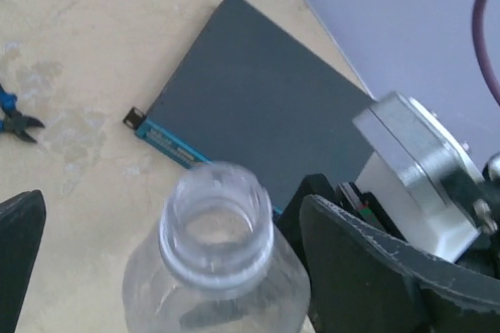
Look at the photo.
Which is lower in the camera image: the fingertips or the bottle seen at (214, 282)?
The bottle seen at (214, 282).
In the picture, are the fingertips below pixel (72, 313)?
No.
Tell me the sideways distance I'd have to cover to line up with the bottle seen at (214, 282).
Right: 1.3 centimeters.
